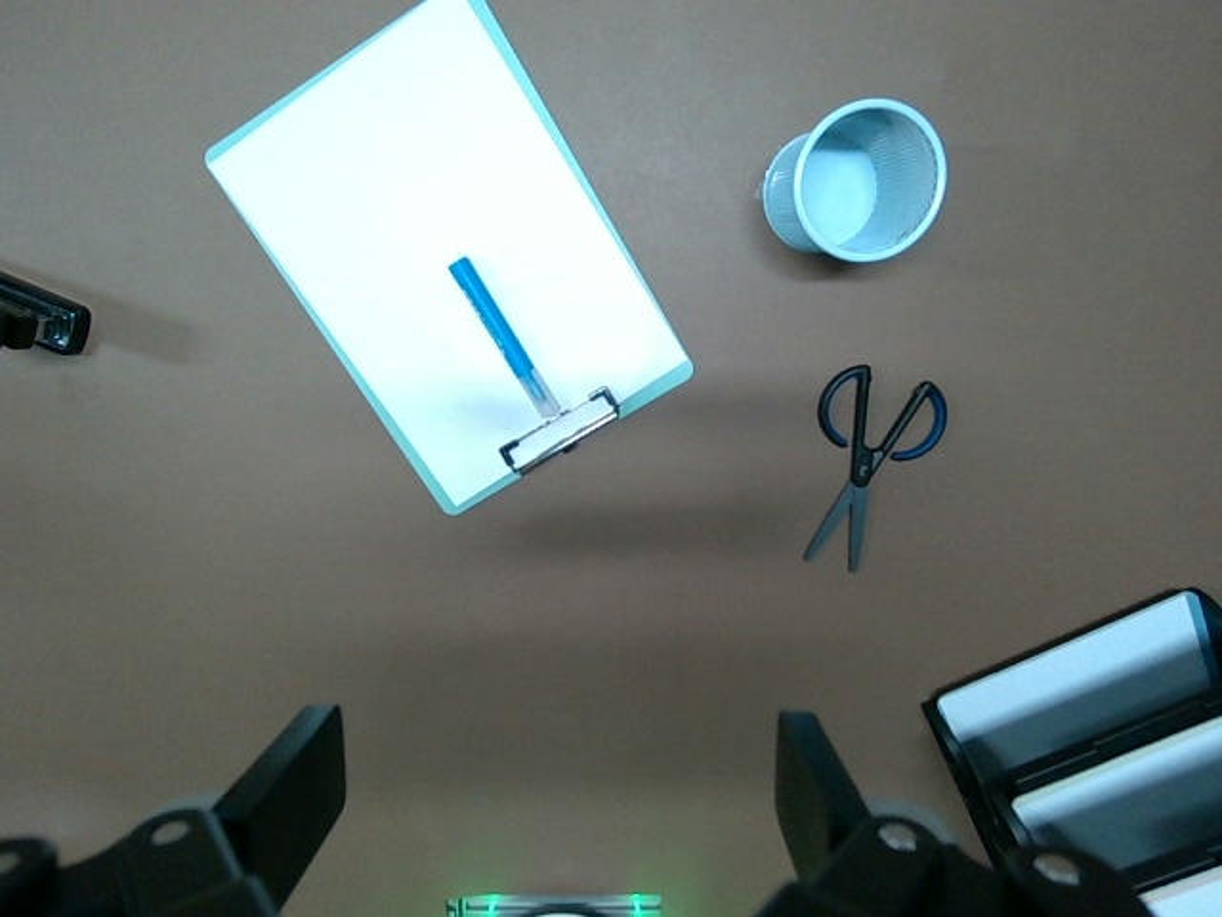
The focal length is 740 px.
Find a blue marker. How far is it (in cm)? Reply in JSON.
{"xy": [510, 348], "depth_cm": 53.2}
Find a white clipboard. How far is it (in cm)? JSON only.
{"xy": [422, 157], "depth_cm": 51.2}
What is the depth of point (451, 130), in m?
0.508
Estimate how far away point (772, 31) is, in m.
0.495
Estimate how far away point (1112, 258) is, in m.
0.533
